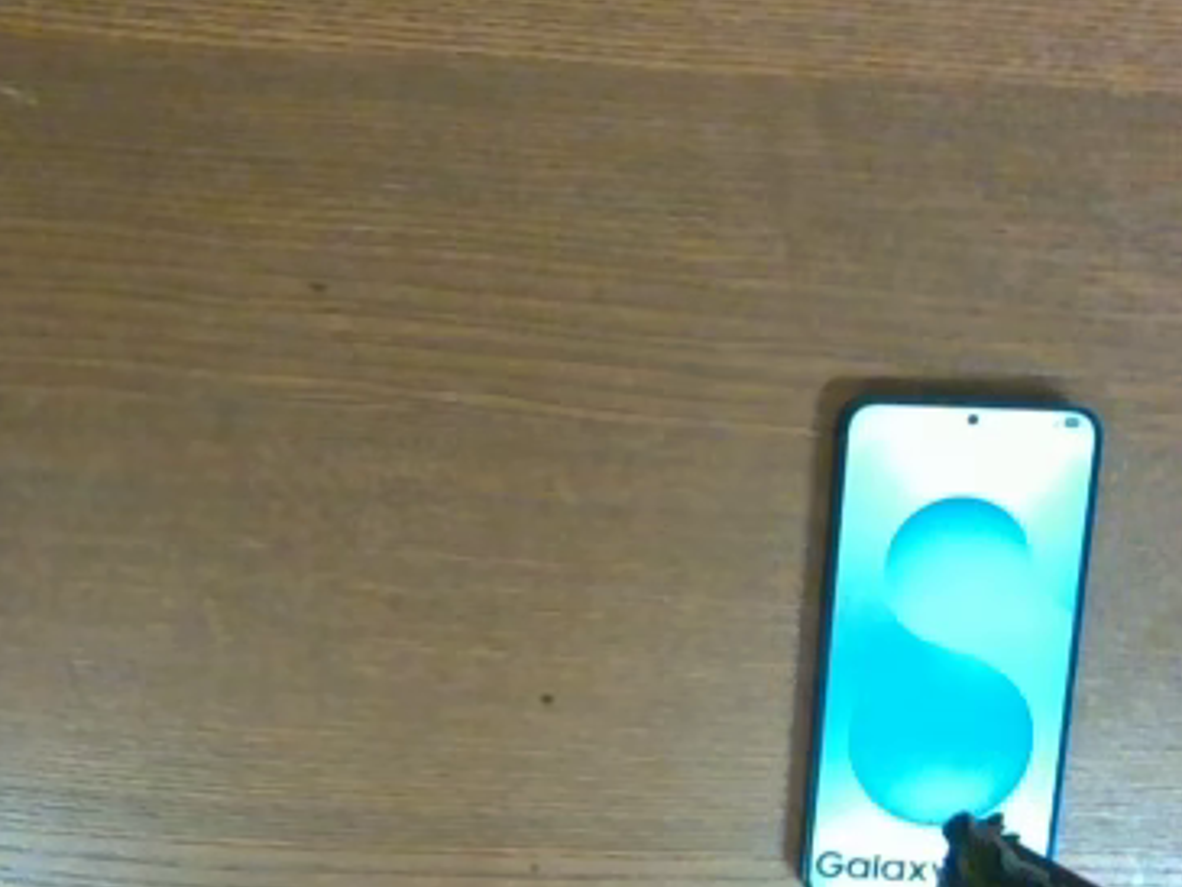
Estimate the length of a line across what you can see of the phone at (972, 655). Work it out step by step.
Actual span ~ 7.6 cm
Opposite edges: (822, 641), (1073, 665)
Span in pixels = sqrt((1073 - 822)**2 + (665 - 641)**2) = 252 px
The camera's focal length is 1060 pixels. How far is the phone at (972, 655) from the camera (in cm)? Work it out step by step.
Distance = focal length * actual span / span in pixels = 1060 * 7.6 / 252 = 32.0 cm
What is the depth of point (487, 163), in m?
0.315
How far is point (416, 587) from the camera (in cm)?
33.0
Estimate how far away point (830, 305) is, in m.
0.316
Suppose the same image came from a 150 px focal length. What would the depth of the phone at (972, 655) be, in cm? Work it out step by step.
Distance = focal length * actual span / span in pixels = 150 * 7.6 / 252 = 4.5 cm
